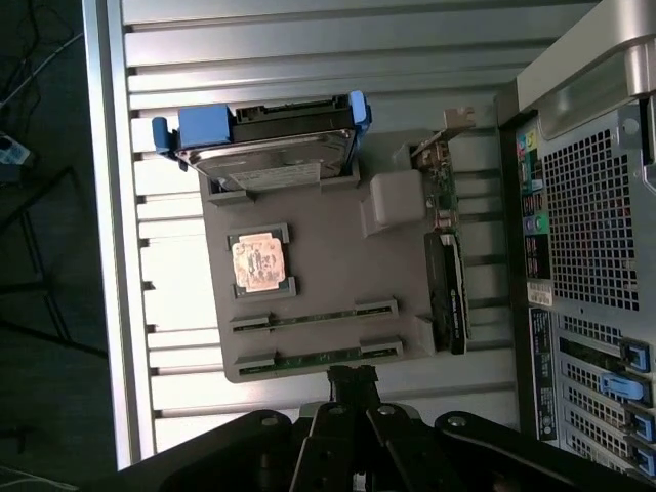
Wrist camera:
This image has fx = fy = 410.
farther from camera (the square silver processor at (x=256, y=260) vs the blue bracket at (x=205, y=125)): the square silver processor
pixel (x=628, y=296) range from camera: 0.242m
pixel (x=19, y=122)–the blue bracket at (x=205, y=125) distance: 1.333m
depth difference (pixel (x=113, y=388) farther than pixel (x=447, y=138)): 0.088m
